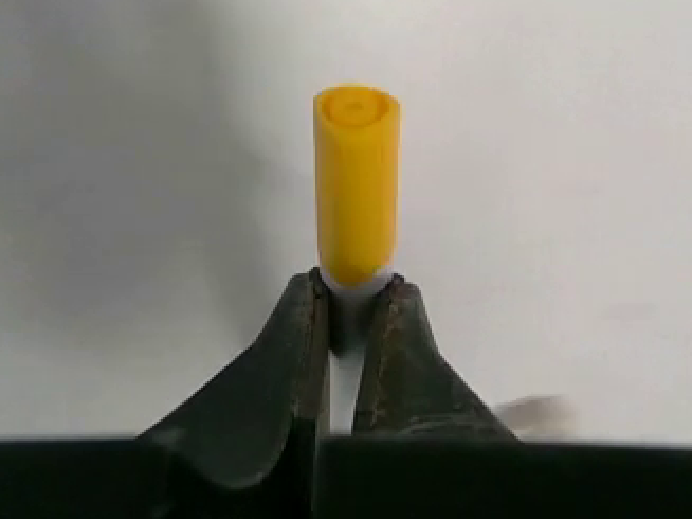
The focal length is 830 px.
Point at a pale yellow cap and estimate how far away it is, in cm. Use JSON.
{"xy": [356, 121], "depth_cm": 11.2}
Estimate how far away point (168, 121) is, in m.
0.187
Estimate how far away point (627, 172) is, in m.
0.223
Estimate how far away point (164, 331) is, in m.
0.217
